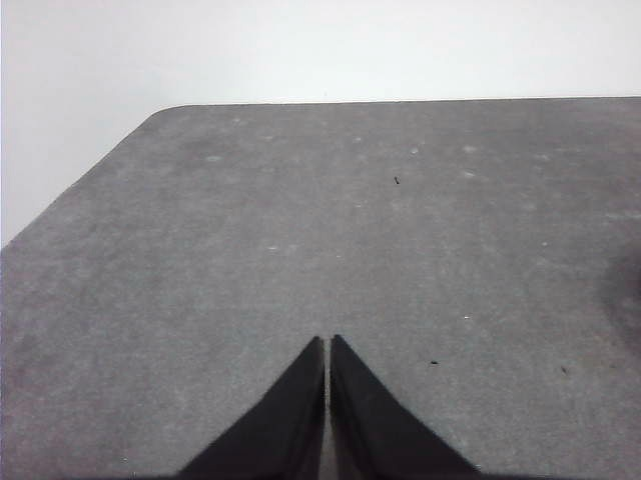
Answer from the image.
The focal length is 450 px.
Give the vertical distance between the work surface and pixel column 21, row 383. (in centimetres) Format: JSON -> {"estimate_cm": 0.0}
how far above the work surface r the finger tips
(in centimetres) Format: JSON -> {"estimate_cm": 11.6}
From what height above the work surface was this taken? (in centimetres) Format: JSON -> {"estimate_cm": 20.9}
